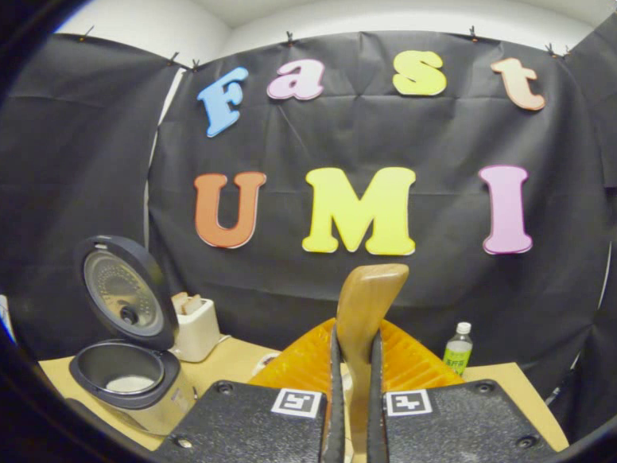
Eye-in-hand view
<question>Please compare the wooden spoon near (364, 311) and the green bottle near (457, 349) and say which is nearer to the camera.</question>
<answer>wooden spoon</answer>
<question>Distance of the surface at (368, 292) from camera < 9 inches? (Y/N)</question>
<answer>Y</answer>
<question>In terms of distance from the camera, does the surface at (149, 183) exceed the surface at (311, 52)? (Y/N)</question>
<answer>Y</answer>
